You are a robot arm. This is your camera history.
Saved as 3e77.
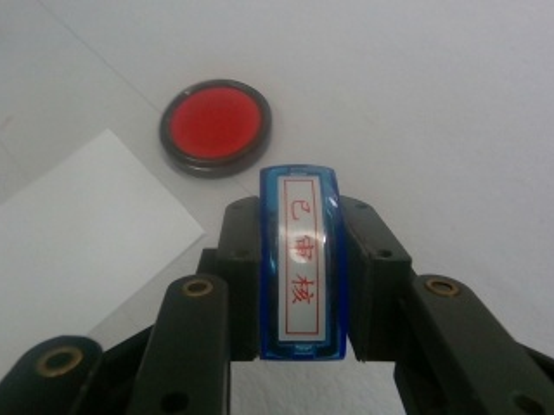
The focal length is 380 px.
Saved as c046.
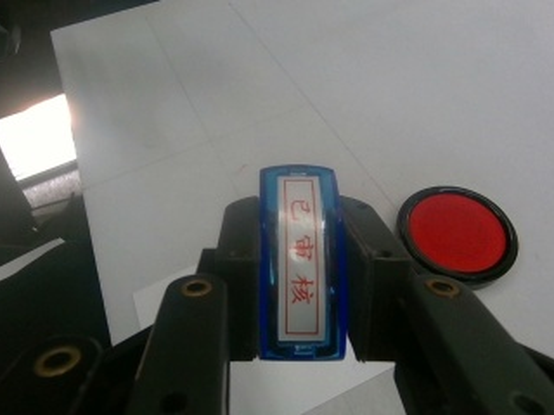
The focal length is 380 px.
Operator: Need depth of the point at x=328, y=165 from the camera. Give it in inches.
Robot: 11.2
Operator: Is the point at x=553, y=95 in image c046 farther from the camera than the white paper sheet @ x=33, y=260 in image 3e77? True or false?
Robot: true
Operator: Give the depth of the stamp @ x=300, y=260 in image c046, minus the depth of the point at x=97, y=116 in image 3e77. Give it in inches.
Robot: -6.6
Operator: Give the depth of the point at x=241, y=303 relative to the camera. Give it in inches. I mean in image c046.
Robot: 3.0
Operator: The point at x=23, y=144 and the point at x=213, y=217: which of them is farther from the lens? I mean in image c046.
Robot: point at x=23, y=144
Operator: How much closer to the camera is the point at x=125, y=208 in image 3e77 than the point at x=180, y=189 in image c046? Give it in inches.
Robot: 2.5
